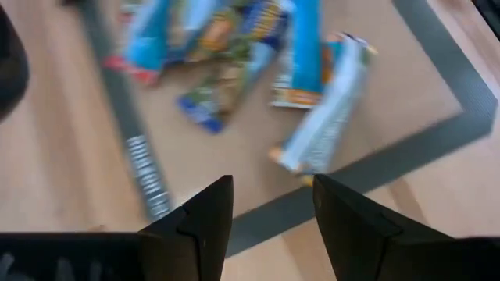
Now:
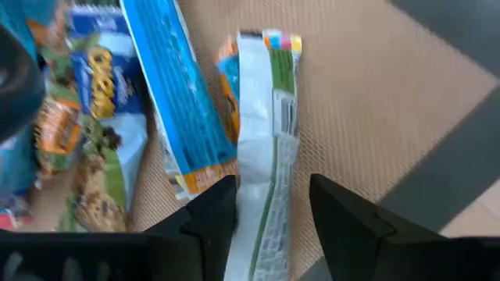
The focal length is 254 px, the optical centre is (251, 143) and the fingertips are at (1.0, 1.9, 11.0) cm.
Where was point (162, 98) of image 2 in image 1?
[298, 44]
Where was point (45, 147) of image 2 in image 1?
[206, 40]
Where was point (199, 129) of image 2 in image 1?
[308, 68]
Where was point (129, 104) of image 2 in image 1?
[270, 40]
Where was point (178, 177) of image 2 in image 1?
[284, 89]
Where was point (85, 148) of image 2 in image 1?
[231, 52]
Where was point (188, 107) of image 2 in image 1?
[308, 54]
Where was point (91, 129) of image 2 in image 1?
[239, 43]
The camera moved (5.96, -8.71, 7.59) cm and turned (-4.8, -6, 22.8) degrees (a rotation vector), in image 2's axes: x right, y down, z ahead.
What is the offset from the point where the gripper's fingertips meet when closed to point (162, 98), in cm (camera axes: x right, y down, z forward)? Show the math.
Match in image 1: (298, 44)
Lens distortion: small
With the camera's turn undone = (298, 44) rotated by (4.8, 6, -22.8) degrees = (279, 0)
Parallax in x = 279 − 162 = 117 px
Pixels from centre = 279 − 251 = 28 px
Depth = (focal length × move right − pixels from centre × move ahead) ÷ parallax = (254 × 5.96 − 28 × 7.59) ÷ 117 = (1513.84 − 212.52) ÷ 117 = 1301.32 ÷ 117 = 11.1 cm
Right of the camera = (x − centre x) × depth ÷ focal length = (162 − 251) × 11.1 ÷ 254 = -3.9 cm
Down from the camera = (y − centre y) × depth ÷ focal length = (98 − 143) × 11.1 ÷ 254 = -2.0 cm
Offset = (right, down, depth) − fingertips = (-3.9, -2.0, 11.1) − (1.0, 1.9, 11.0) = (-4.9, -3.9, 0.1) cm
Would the fingertips close on that exact spot? no
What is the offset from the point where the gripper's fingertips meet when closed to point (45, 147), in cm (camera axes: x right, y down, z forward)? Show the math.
Match in image 1: (206, 40)
Lens distortion: small
With the camera's turn undone = (206, 40) rotated by (4.8, 6, -22.8) degrees = (190, 38)
Parallax in x = 190 − 45 = 145 px
Pixels from centre = 190 − 251 = -61 px
Depth = (focal length × move right − pixels from centre × move ahead) ÷ parallax = (254 × 5.96 − (-61) × 7.59) ÷ 145 = (1513.84 − (-462.99)) ÷ 145 = 1976.83 ÷ 145 = 13.6 cm
Right of the camera ≈ -11.2 cm
Down from the camera ≈ 0.2 cm
Offset = (right, down, depth) − fingertips = (-11.2, 0.2, 13.6) − (1.0, 1.9, 11.0) = (-12.2, -1.7, 2.6) cm
Would the fingertips close on that exact spot? no
